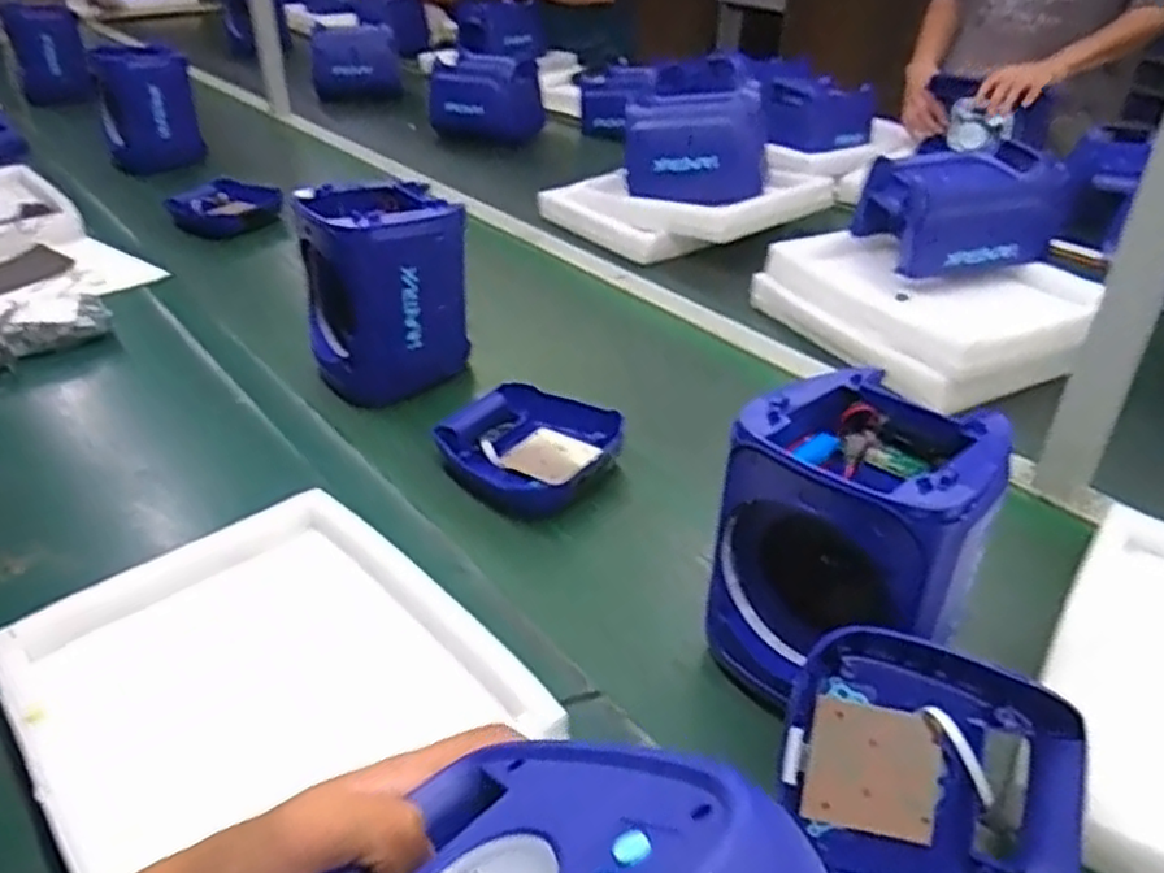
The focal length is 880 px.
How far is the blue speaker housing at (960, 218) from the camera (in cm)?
119.0
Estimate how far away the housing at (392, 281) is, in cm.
102.9
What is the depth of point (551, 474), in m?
0.893
